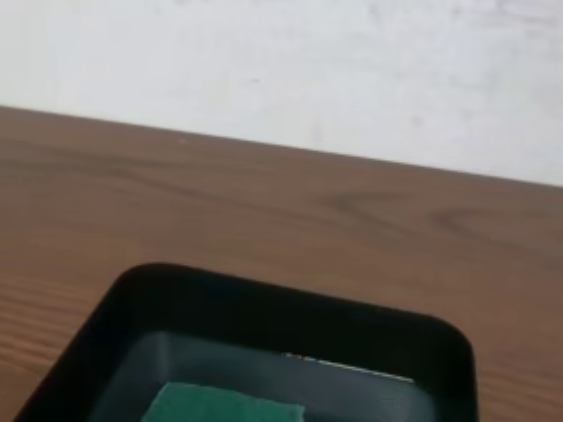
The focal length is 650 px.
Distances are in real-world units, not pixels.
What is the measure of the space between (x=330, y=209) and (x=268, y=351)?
0.608 feet

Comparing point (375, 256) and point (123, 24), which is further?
point (123, 24)

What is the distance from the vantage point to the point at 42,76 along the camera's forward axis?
0.622m

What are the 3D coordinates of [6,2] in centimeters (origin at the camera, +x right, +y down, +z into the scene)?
(-25.7, -19.4, 59.3)

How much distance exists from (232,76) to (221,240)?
194mm

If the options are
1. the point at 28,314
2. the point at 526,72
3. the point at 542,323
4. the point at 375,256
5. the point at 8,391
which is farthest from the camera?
the point at 526,72

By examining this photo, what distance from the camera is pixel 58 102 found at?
633 millimetres

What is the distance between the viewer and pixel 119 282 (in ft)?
1.110

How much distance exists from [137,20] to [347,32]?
18.8 centimetres

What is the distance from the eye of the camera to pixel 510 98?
22.36 inches

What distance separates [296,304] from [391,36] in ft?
0.983

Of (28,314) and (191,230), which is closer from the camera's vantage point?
(28,314)

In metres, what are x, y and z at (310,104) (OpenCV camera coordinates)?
(0.025, -0.097, 0.596)

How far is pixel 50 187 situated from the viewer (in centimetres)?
51.3

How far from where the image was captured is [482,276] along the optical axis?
0.459m

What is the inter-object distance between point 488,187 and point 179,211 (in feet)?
0.918

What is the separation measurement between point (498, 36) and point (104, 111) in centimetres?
36.5

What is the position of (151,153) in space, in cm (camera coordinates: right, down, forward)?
(-11.9, -5.2, 58.3)

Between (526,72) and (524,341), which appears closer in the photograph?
(524,341)

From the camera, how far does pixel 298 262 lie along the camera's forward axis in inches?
17.76

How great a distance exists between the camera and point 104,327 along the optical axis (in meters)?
0.325

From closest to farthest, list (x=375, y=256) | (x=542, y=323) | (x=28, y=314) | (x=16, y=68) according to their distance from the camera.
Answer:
1. (x=28, y=314)
2. (x=542, y=323)
3. (x=375, y=256)
4. (x=16, y=68)

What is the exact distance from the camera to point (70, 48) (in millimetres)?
605
